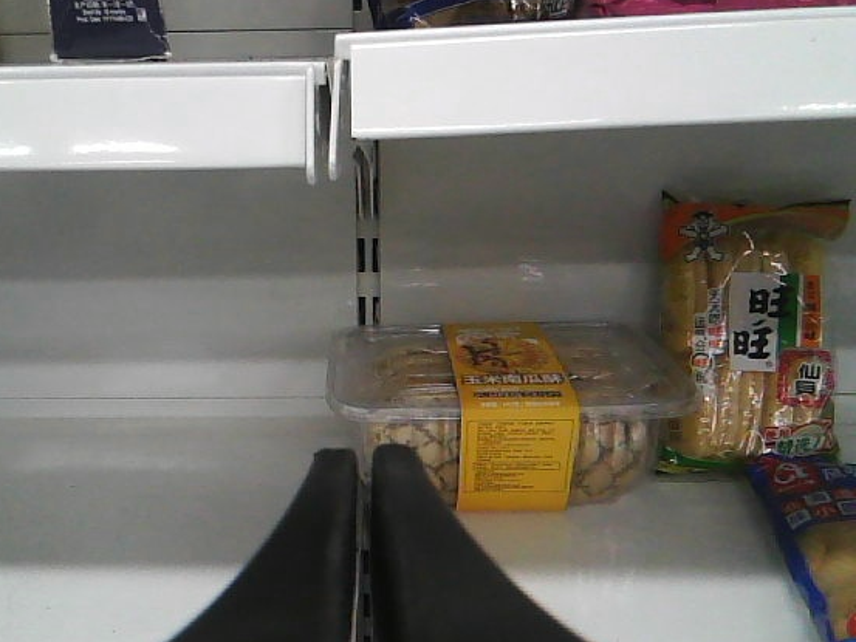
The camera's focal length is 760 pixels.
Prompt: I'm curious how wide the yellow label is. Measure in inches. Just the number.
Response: 2.9

